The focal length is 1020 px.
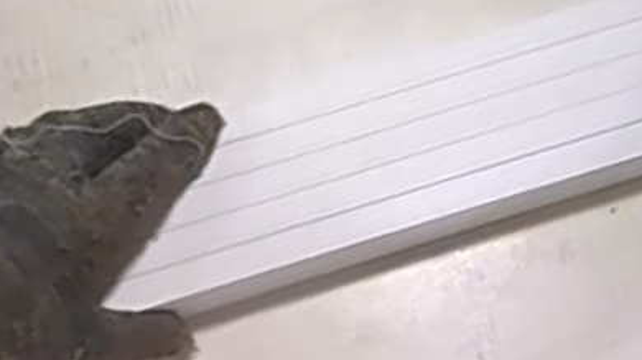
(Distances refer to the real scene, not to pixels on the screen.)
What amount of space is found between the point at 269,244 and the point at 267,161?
1.50 inches

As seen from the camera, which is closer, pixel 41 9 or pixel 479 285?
pixel 479 285

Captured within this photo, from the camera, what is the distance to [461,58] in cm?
46.5

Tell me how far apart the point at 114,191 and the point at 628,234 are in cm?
23.4

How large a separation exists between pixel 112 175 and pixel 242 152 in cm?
6.0

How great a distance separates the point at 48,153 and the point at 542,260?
0.736 ft

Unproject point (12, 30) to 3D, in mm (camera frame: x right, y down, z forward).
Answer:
(-156, -77, 549)

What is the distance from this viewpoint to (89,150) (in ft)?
1.459

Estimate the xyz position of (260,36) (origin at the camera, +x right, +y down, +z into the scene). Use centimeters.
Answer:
(-3.0, -7.3, 52.8)

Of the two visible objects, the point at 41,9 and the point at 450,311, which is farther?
the point at 41,9

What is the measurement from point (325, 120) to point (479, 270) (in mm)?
101

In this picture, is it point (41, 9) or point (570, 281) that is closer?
point (570, 281)

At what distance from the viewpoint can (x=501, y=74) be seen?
18.09 inches

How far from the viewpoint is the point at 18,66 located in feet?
1.776

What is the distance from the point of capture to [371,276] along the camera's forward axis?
484 mm

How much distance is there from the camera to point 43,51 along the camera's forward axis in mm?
543

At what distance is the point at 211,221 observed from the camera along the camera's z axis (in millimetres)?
459

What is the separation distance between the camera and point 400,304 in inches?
18.69

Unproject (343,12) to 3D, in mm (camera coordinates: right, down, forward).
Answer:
(12, -86, 525)

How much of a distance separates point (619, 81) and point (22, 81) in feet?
0.975

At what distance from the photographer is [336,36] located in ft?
1.721
